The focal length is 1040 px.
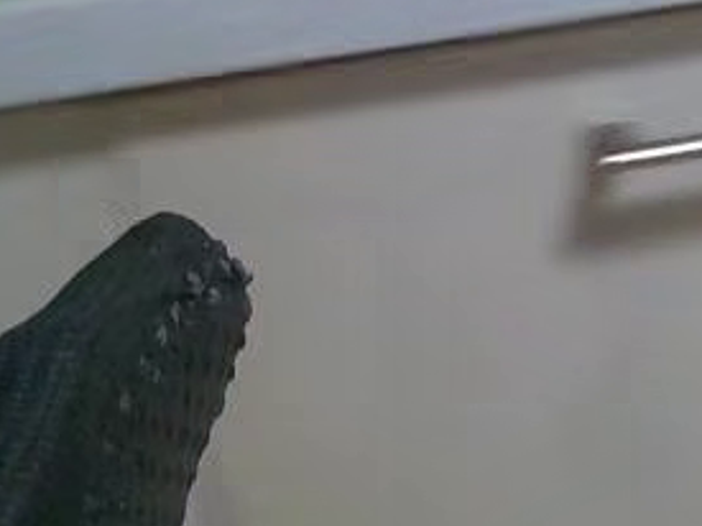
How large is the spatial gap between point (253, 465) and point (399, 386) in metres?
0.073

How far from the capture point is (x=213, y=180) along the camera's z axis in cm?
39.6

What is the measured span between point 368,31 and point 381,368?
147 mm

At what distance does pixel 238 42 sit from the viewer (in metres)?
0.364

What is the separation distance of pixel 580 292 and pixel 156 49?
0.192 meters

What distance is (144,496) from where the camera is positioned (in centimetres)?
8.2

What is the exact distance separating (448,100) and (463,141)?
0.058 feet

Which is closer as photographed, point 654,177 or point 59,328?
point 59,328

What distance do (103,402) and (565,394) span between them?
0.388m

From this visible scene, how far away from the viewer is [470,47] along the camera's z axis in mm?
371

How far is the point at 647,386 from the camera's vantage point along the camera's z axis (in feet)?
1.454

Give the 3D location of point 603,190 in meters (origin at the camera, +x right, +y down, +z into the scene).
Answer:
(0.100, -0.029, 0.398)

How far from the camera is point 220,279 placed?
10.0 cm

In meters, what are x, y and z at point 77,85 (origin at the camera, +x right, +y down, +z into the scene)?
(-0.095, -0.063, 0.373)

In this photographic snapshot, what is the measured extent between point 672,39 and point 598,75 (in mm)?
30

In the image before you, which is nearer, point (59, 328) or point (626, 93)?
point (59, 328)

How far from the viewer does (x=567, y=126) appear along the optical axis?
38.6 cm

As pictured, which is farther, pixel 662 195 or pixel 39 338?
pixel 662 195

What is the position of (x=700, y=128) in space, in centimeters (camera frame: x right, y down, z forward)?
(13.6, -5.2, 38.6)

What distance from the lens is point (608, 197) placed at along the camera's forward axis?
15.75 inches

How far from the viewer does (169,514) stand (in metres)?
0.089
